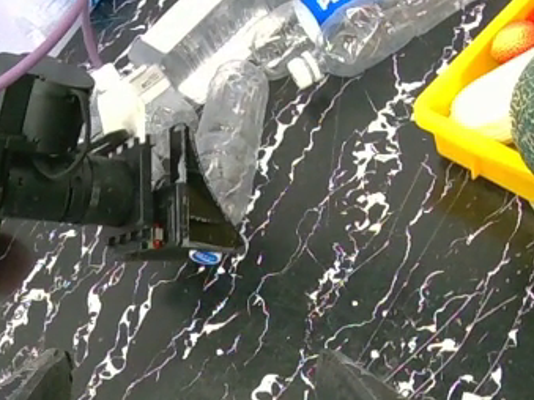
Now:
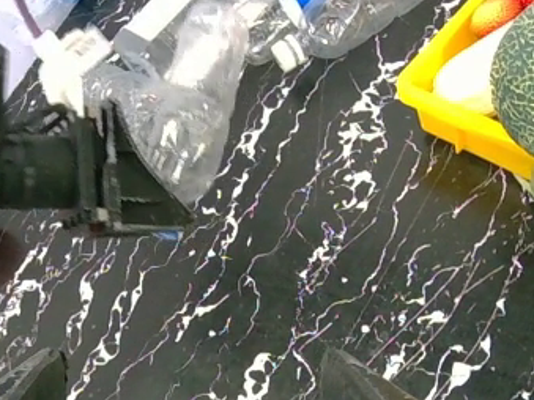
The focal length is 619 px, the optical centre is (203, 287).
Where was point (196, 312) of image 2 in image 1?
[204, 329]
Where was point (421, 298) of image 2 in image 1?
[432, 325]
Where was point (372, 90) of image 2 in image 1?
[388, 110]
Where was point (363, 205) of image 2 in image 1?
[375, 227]
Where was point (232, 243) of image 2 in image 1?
[242, 260]
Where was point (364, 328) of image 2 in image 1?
[374, 353]
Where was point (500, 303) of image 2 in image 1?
[512, 333]
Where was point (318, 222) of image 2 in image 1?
[330, 243]
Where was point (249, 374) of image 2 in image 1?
[256, 394]
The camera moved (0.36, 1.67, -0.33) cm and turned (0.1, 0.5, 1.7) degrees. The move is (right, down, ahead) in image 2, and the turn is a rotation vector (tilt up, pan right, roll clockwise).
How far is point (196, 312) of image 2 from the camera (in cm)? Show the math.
Match in image 1: (204, 329)
Lens distortion: small
Without the rotation = (204, 329) rotated by (-0.1, -0.5, -1.7) degrees = (200, 330)
Parallax in y = 330 - 312 = 18 px
Pixels from centre = 330 - 287 = 43 px
Depth = (focal length · move down - pixels from centre · move ahead) / parallax = (619 · 1.67 - 43 · (-0.33)) / 18 = (1033.73 - (-14.19)) / 18 = 1047.92 / 18 = 58.2 cm
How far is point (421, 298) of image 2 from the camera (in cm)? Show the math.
Match in image 1: (432, 325)
Lens distortion: small
Without the rotation = (432, 325) rotated by (-0.1, -0.5, -1.7) degrees = (427, 319)
Parallax in y = 319 - 298 = 21 px
Pixels from centre = 319 - 287 = 32 px
Depth = (focal length · move down - pixels from centre · move ahead) / parallax = (619 · 1.67 - 32 · (-0.33)) / 21 = (1033.73 - (-10.56)) / 21 = 1044.29 / 21 = 49.7 cm
